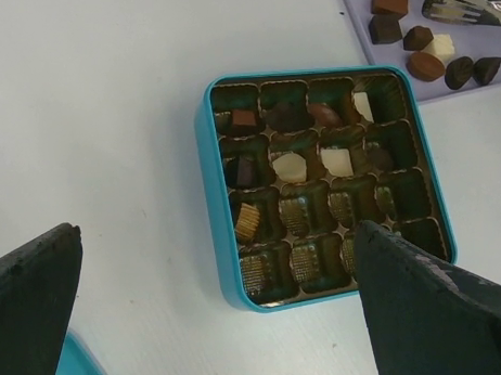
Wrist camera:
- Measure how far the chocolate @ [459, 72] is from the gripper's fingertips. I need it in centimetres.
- 41 cm
